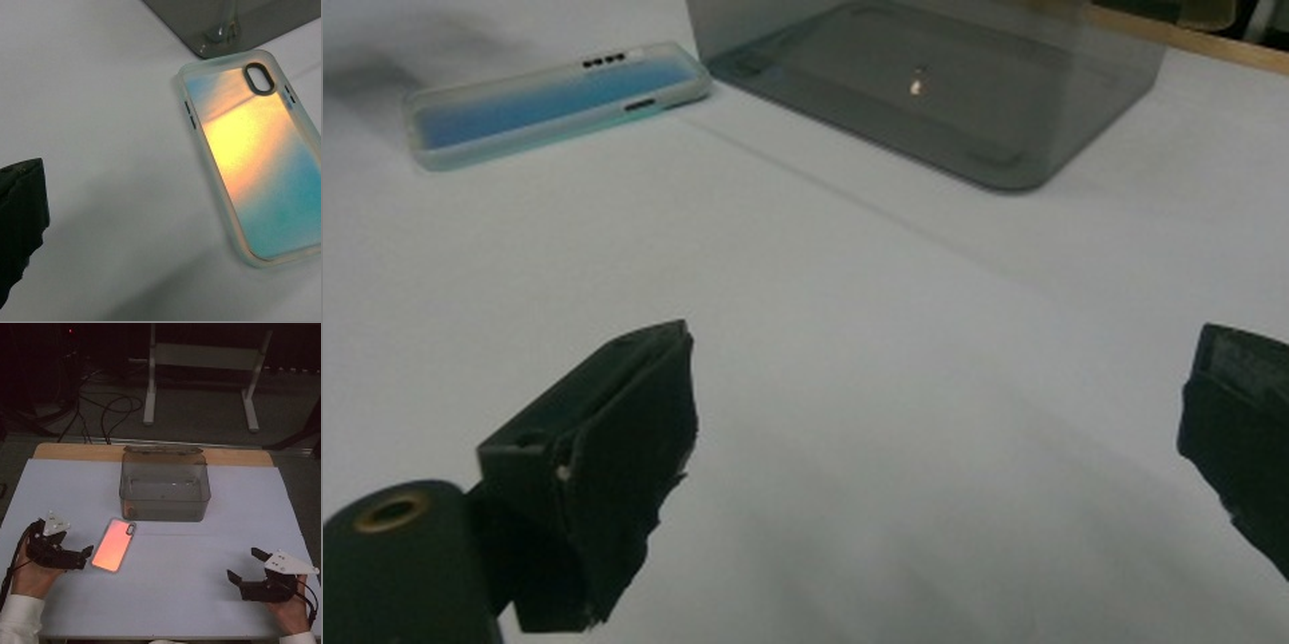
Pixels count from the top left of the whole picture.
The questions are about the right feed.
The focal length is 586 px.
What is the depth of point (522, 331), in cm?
20.2
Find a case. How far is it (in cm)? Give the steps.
Position in the image: (557, 100)
Edge pixels: (410, 135), (707, 73)
Apparent size = sqrt((707 - 410)**2 + (135 - 73)**2) = 303 px
True size ~ 15.2 cm
Depth = focal length * true size / apparent size = 586 * 15.2 / 303 = 29.4 cm
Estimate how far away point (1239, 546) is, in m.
0.149
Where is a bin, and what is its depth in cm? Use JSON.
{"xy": [919, 84], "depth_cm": 24.4}
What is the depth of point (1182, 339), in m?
0.196
